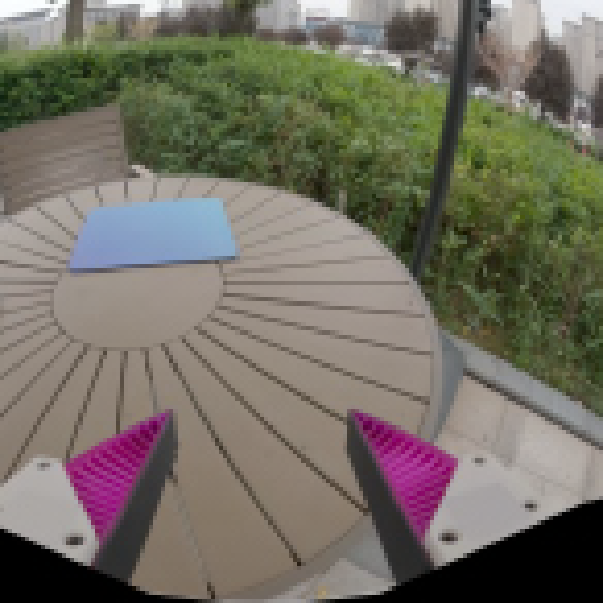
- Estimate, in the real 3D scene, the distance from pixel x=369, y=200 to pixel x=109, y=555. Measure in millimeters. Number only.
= 1787
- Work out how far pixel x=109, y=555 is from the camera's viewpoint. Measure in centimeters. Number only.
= 6.2
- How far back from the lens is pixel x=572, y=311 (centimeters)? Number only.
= 119.1
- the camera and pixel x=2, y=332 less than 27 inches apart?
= Yes.
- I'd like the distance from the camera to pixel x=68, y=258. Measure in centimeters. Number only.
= 46.2
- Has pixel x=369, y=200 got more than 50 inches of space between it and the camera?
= Yes.
